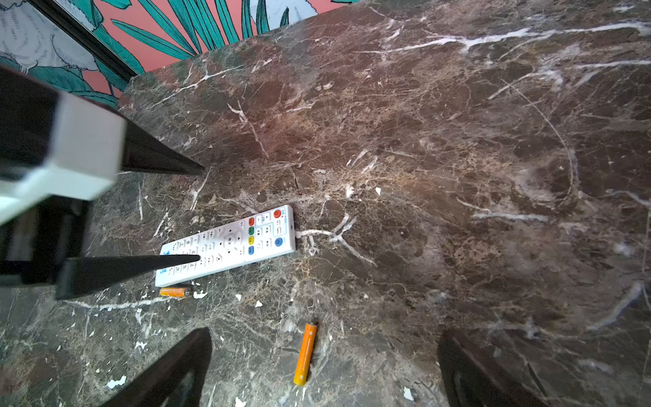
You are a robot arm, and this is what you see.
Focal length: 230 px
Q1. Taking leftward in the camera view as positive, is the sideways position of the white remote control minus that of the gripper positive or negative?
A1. Positive.

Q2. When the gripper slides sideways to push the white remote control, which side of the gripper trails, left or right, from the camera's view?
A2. Right.

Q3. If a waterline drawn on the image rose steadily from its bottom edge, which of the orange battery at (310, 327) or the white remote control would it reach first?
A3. The orange battery.

